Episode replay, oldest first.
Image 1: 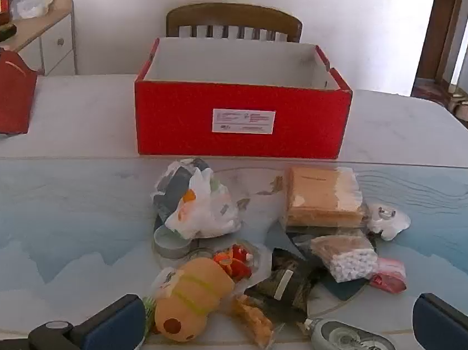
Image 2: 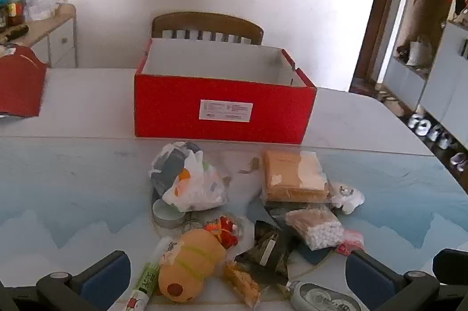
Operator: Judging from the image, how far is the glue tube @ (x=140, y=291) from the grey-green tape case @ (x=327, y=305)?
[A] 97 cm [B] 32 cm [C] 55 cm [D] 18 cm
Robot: D
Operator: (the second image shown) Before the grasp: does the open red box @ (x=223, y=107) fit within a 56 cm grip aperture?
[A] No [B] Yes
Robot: B
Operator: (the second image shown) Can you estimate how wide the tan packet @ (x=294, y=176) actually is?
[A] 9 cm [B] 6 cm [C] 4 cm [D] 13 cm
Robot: A
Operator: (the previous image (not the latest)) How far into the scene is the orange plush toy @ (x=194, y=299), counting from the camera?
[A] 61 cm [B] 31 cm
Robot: B
